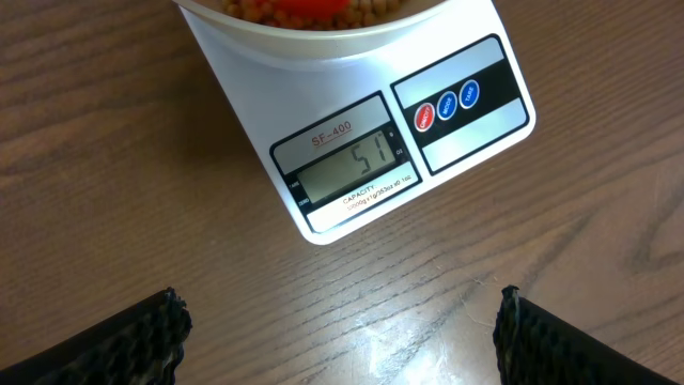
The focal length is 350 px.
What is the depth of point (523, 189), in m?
0.22
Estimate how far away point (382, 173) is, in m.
0.19
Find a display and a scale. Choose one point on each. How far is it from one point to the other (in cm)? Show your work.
Display: pixel (367, 155), depth ≈ 18.9 cm
Scale: pixel (369, 124), depth ≈ 18.8 cm
Difference in the image plane ≈ 1.7 cm
Depth difference = 18.9 - 18.8 = 0.1 cm
Distance = √(difference in the image plane² + depth difference²) = √(1.7² + 0.1²) = 1.7 cm
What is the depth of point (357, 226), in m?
0.20
